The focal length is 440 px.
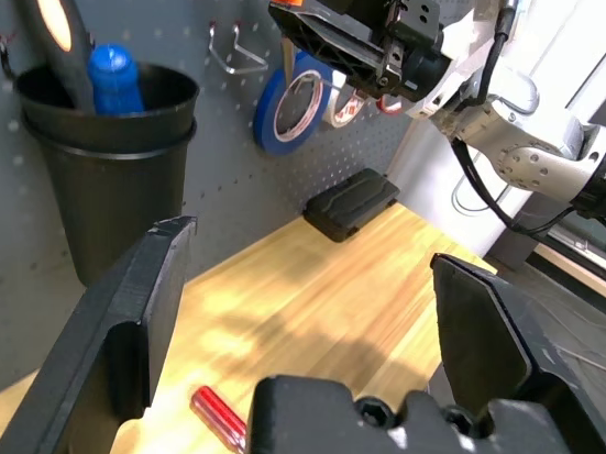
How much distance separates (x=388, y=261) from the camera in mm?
649

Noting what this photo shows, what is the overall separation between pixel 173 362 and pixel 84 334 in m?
0.416

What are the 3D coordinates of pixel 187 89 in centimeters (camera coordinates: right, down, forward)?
(-6.2, -7.4, 23.2)

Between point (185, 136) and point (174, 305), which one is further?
point (185, 136)

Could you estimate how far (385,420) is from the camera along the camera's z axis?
62 millimetres

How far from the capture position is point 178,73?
0.762ft

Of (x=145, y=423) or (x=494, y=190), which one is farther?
(x=494, y=190)

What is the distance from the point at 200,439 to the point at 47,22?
0.356 meters

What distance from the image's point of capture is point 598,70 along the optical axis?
871mm

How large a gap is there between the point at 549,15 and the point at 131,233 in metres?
0.894

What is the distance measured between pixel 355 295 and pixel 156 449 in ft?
0.990

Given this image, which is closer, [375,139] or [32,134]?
[32,134]

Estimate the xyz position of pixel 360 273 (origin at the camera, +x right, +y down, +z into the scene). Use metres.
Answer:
(0.079, 0.066, 0.616)

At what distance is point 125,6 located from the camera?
0.262 meters

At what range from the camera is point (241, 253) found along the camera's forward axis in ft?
1.965

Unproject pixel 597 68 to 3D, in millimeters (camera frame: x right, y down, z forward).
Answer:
(583, -314, 872)

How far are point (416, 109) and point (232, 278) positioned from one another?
33.5 centimetres

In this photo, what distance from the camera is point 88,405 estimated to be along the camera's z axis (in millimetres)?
68

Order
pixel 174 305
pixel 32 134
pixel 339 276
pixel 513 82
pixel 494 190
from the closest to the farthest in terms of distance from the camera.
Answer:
pixel 174 305 < pixel 32 134 < pixel 513 82 < pixel 339 276 < pixel 494 190

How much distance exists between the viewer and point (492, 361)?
0.093 metres

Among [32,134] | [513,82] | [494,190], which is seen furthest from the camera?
[494,190]

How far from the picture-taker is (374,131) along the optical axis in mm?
714
